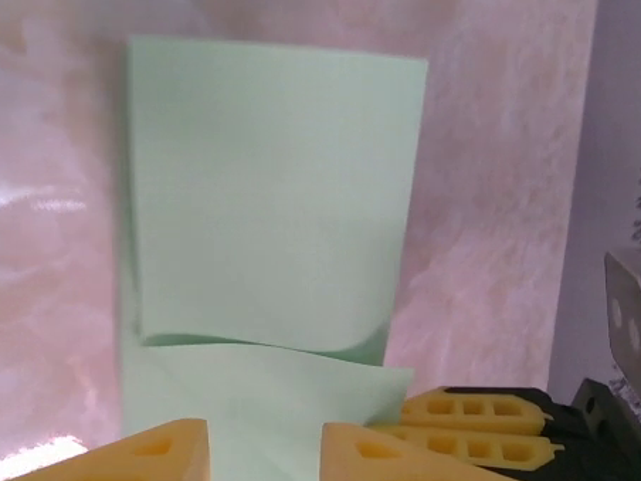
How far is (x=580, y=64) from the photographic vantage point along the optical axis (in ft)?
1.745

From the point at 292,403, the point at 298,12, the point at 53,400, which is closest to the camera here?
the point at 53,400

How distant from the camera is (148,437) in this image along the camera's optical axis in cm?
8.0

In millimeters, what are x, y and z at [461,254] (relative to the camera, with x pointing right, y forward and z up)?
(94, 388, -10)

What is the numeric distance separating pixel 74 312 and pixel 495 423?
0.137 metres

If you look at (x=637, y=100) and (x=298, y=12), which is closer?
(x=298, y=12)

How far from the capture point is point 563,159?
53.2cm

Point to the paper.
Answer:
(271, 210)

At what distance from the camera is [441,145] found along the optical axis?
344 mm

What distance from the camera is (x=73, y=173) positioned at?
6.38 inches

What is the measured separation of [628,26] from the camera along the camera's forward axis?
0.617 meters

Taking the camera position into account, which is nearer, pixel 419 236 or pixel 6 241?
pixel 6 241

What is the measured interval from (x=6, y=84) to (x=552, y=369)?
681 mm

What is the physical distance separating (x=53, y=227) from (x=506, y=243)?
369 mm

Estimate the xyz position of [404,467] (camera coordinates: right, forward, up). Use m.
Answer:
(0.011, 0.074, -0.030)

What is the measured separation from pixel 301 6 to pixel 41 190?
13.3 cm

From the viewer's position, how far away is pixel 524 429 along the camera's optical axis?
0.182 metres

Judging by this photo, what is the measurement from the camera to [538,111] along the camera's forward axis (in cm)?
46.4
